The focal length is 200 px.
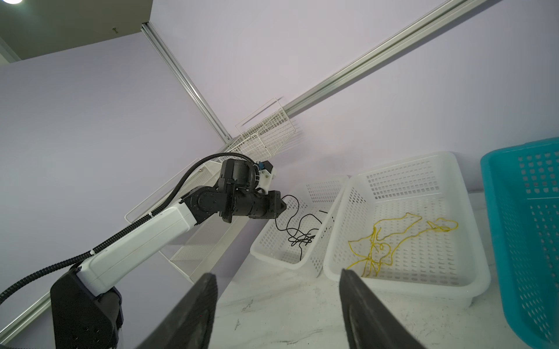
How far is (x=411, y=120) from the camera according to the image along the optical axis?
0.48 meters

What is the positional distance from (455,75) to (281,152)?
1.783ft

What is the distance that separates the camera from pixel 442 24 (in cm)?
34.8

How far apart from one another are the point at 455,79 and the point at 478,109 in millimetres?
78

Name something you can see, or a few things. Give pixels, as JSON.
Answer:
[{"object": "yellow cable", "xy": [369, 258]}]

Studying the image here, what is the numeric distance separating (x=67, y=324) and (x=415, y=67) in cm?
74.4

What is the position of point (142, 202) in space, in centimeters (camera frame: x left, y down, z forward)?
(45.9, 11.0, 67.6)

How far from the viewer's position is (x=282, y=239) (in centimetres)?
73.8

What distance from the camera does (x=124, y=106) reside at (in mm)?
698

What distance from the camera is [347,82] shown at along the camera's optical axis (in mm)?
509

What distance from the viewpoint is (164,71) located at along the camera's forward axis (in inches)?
31.84

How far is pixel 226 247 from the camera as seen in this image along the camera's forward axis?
709mm

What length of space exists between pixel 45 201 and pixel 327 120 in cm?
82.9

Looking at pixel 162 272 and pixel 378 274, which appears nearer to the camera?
pixel 378 274

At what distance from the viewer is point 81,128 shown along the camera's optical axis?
2.014ft

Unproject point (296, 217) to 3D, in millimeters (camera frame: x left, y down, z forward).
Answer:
(-84, 185, 796)

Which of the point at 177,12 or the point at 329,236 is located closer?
the point at 329,236

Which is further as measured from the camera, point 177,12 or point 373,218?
point 177,12
